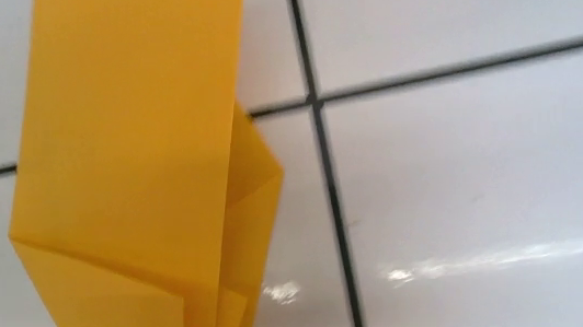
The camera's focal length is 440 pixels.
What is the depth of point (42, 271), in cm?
15.4
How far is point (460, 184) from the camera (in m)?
0.139
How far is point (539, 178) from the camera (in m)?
0.135
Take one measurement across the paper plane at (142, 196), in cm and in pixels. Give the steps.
Physical size ≈ 9.8 cm
Edges: (16, 183), (276, 210)
Size in the image = √((276 − 16)² + (210 − 183)²) = 261 px
